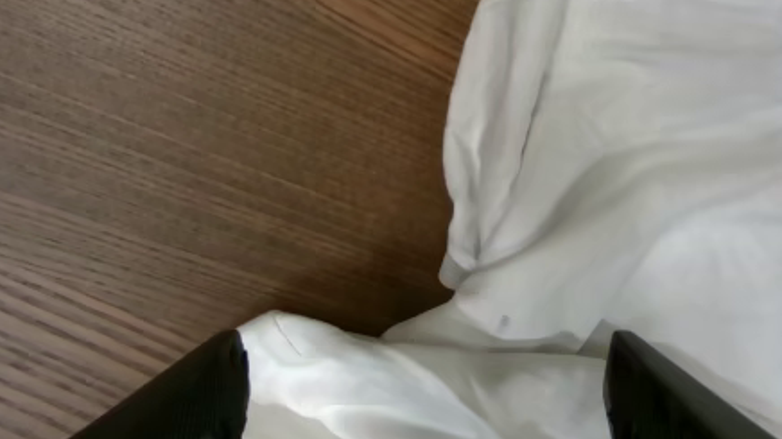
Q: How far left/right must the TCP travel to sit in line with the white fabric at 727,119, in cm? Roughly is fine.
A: Around 12 cm to the right.
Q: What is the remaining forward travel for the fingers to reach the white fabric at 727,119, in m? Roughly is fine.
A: Approximately 0.14 m.
